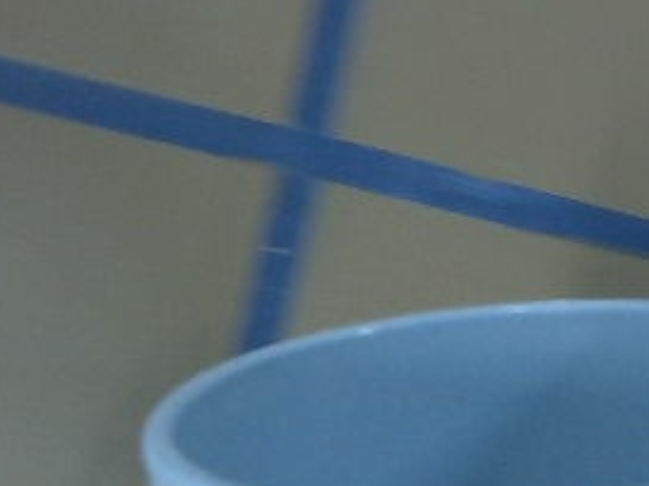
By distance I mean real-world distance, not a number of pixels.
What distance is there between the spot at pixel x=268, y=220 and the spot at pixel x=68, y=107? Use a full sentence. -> The estimated distance from the spot at pixel x=68, y=107 to the spot at pixel x=268, y=220 is 5 centimetres.
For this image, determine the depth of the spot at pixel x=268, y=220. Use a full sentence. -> The distance from the camera to the spot at pixel x=268, y=220 is 25 centimetres.
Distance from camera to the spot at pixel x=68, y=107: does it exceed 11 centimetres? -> yep
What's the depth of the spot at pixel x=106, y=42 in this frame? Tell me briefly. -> The spot at pixel x=106, y=42 sits 25 centimetres from the camera.
